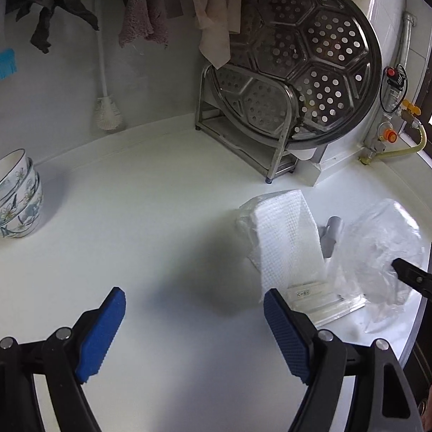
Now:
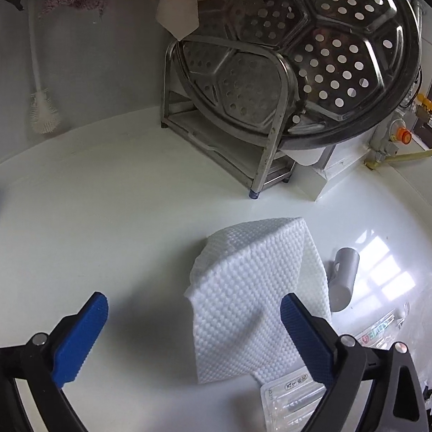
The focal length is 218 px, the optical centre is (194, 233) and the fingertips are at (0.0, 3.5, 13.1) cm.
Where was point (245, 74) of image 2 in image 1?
[263, 96]
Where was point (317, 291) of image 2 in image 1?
[311, 237]
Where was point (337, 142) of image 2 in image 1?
[325, 144]
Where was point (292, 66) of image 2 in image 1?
[295, 93]
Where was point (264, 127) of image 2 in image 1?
[275, 134]
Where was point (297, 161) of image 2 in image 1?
[298, 157]
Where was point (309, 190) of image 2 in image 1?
[309, 178]
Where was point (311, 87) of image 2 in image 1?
[307, 108]
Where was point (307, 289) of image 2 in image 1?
[303, 235]
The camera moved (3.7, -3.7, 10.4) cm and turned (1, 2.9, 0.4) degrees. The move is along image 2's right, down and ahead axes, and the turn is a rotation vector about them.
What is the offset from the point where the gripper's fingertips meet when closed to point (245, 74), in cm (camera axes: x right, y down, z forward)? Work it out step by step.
Match in image 1: (263, 96)
Lens distortion: large, but it mostly cancels out here
Without the rotation = (263, 96) rotated by (-1, -2.9, -0.4) degrees = (249, 103)
Disparity in y = 103 - 74 = 29 px
Pixels from centre = 103 - 233 = -130 px
Depth = (focal length * move down - pixels from centre * move ahead) / disparity = (218 * (-3.7) - (-130) * 10.4) / 29 = (-806.6 - (-1352)) / 29 = 545.4 / 29 = 18.8 cm
Right of the camera ≈ 5.5 cm
Down from the camera ≈ -17.5 cm
Offset = (right, down, depth) - fingertips = (5.5, -17.5, 18.8) - (0.0, 3.5, 13.1) = (5.5, -21.0, 5.7) cm
If I closed now, would that point be between the fingertips? no
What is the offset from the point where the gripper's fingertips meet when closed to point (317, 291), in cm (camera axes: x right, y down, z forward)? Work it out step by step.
Match in image 1: (311, 237)
Lens distortion: too large to triangulate
Estimated depth ≈ 14.7 cm
Right of the camera ≈ 9.6 cm
Down from the camera ≈ 4.5 cm
Offset = (right, down, depth) - fingertips = (9.6, 4.5, 14.7) - (0.0, 3.5, 13.1) = (9.6, 1.0, 1.6) cm
If I closed now, would that point be between the fingertips? no
